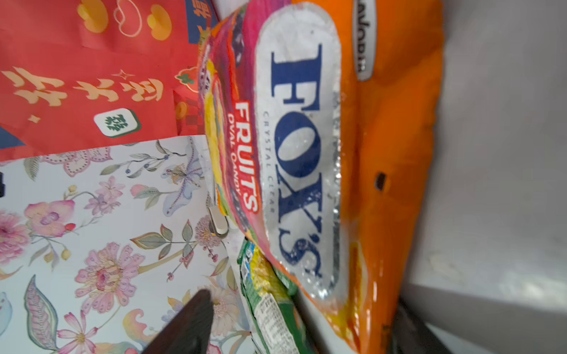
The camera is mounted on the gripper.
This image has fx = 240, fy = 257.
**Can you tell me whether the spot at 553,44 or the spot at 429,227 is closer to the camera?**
spot at 553,44

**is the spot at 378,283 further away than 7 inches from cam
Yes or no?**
no

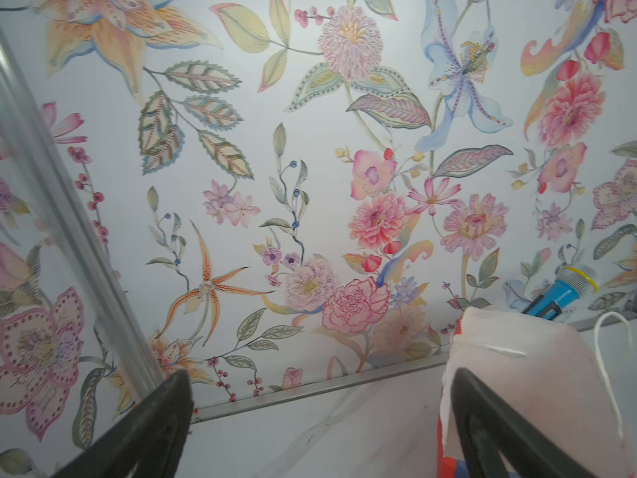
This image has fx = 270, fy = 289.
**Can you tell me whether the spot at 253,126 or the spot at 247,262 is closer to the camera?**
spot at 253,126

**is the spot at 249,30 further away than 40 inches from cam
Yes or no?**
no

